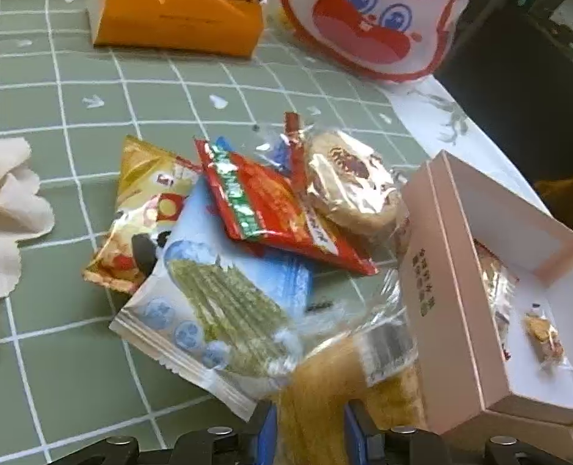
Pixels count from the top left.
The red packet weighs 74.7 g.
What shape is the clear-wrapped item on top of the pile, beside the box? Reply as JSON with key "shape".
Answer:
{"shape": "round"}
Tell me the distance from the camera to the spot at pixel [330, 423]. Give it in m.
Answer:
0.141
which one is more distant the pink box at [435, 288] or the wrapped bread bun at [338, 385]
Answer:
pink box
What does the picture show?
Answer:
Several packaged snacks lie on a table with a grid-patterned cover, next to a box with more wrapped items in it.
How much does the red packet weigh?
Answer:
The red packet weighs 74.7 g.
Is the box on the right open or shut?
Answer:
Open at the top
